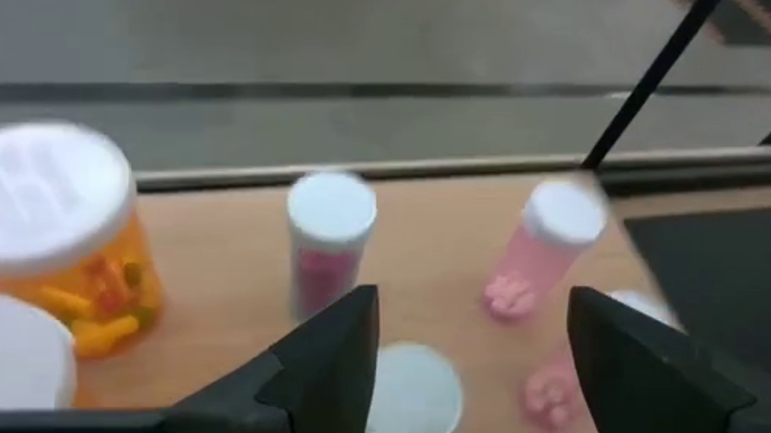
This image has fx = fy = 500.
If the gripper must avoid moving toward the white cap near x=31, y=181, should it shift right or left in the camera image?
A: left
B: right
B
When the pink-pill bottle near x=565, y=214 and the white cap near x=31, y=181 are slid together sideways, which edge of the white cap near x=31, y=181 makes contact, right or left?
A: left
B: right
B
